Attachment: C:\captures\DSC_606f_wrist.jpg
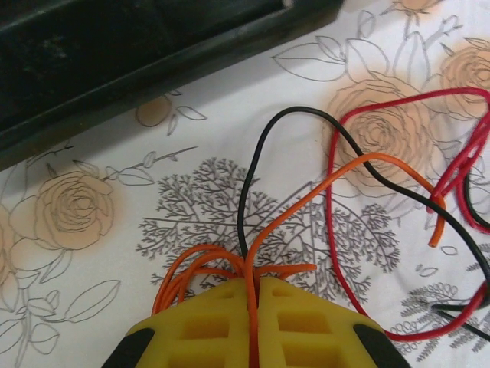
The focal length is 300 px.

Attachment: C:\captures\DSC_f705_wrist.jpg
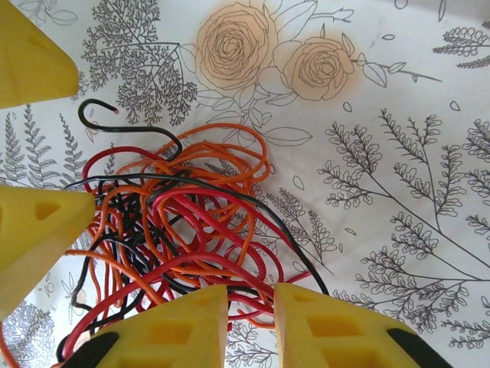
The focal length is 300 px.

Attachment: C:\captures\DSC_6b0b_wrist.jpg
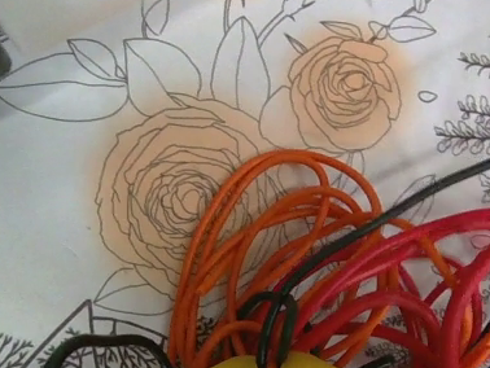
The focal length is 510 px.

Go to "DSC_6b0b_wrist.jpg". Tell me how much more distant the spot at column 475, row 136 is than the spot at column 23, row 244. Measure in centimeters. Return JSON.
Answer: {"value_cm": 2.1}
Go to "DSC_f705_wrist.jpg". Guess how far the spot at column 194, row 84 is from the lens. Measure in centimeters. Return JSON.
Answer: {"value_cm": 14.5}
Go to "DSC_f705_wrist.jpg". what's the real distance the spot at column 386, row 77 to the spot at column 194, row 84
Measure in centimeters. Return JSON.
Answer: {"value_cm": 8.5}
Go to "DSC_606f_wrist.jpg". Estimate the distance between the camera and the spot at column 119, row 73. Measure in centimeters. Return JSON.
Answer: {"value_cm": 6.6}
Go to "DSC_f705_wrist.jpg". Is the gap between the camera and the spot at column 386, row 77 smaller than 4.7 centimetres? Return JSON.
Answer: {"value": false}
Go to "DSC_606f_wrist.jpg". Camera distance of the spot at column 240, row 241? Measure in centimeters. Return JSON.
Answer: {"value_cm": 9.7}
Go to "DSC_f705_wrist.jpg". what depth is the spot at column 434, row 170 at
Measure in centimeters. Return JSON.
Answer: {"value_cm": 11.2}
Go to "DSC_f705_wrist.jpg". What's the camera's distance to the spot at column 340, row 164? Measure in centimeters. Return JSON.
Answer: {"value_cm": 12.3}
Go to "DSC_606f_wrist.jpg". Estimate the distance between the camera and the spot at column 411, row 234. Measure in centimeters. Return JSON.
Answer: {"value_cm": 10.0}
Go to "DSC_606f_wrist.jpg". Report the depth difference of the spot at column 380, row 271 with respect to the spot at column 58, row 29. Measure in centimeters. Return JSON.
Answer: {"value_cm": 3.9}
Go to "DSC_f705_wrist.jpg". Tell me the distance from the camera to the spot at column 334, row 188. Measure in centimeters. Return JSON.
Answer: {"value_cm": 12.4}
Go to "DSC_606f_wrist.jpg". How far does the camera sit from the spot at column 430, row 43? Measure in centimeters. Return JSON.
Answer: {"value_cm": 10.6}
